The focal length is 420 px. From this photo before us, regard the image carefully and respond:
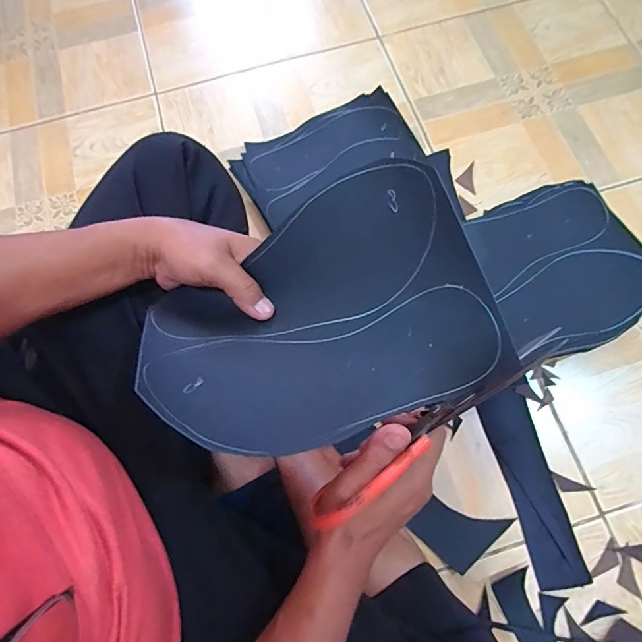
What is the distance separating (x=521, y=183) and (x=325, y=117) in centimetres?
31.8

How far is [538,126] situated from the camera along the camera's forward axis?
2.167 ft

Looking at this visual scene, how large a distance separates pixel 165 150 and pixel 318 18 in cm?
52.2

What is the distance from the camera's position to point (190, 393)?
0.896ft

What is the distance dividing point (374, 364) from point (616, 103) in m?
0.68

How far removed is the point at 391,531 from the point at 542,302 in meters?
0.34

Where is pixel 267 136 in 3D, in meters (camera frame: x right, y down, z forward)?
(-0.086, -0.299, 0.674)

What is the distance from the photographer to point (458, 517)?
48.8 centimetres

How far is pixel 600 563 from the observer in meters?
0.47

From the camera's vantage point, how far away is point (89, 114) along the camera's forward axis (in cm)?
69.9

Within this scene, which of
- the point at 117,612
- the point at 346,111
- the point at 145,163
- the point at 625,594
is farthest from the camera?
the point at 346,111

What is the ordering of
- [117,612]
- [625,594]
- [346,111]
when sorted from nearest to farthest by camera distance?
[117,612] → [625,594] → [346,111]

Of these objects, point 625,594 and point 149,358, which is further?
point 625,594

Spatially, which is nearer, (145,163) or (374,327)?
(374,327)

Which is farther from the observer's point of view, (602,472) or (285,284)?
(602,472)

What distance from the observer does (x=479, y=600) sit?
0.46 metres

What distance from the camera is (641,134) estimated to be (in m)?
0.65

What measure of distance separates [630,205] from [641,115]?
172 mm

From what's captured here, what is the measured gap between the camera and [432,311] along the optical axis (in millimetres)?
300

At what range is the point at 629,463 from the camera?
505 mm

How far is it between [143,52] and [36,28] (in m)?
0.21

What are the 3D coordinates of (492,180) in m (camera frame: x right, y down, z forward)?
(0.261, -0.213, 0.635)

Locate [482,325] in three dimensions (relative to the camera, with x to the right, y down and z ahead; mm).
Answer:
(111, 3, 287)
